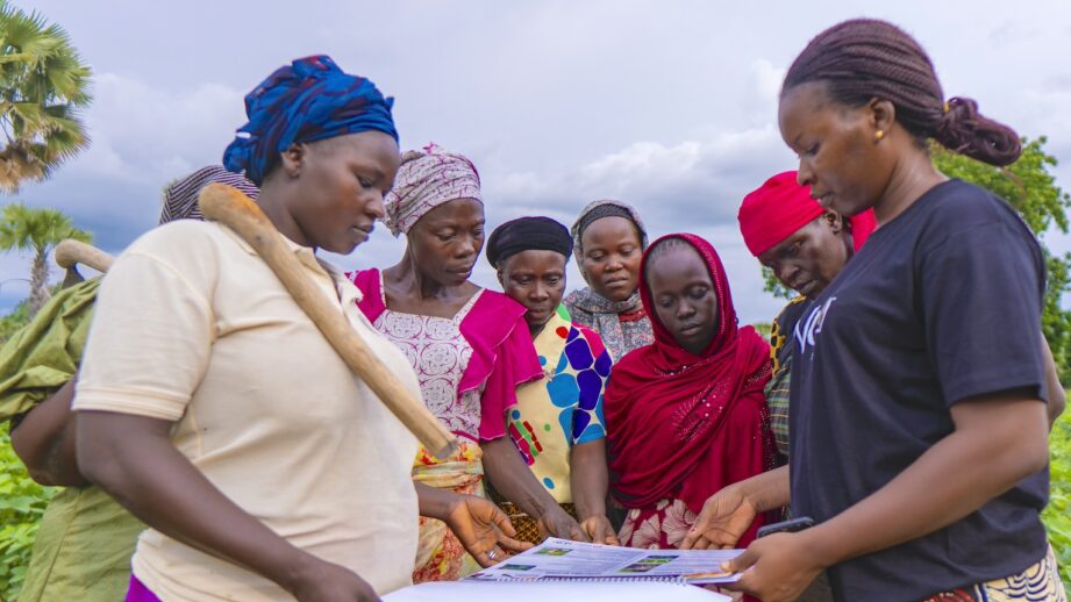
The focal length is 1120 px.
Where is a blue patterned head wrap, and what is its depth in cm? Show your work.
Position in the image: (304, 113)
Endpoints: (225, 151), (376, 86)
Apparent span = sqrt((376 - 225)^2 + (151 - 86)^2) = 164 px
Physical span ≈ 25.3 cm
Depth = focal length * physical span / apparent span = 1120 * 25.3 / 164 = 172.8 cm
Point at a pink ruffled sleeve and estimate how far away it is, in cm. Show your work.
Position in the image: (498, 359)
Endpoints: (495, 438), (499, 293)
Apparent span = sqrt((499 - 495)^2 + (438 - 293)^2) = 145 px
Physical span ≈ 32.9 cm
Depth = focal length * physical span / apparent span = 1120 * 32.9 / 145 = 254.1 cm
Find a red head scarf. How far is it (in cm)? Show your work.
Position in the image: (690, 407)
Endpoints: (668, 496), (718, 256)
Apparent span = sqrt((718 - 668)^2 + (496 - 256)^2) = 245 px
Physical span ≈ 55.0 cm
Depth = focal length * physical span / apparent span = 1120 * 55.0 / 245 = 251.4 cm
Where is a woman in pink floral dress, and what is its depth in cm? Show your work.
Position in the image: (456, 349)
Endpoints: (420, 152), (488, 557)
Apparent span = sqrt((488 - 420)^2 + (557 - 152)^2) = 411 px
Physical span ≈ 91.2 cm
Depth = focal length * physical span / apparent span = 1120 * 91.2 / 411 = 248.5 cm
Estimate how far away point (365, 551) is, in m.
1.64
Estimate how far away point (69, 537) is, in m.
1.92
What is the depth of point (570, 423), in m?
2.66
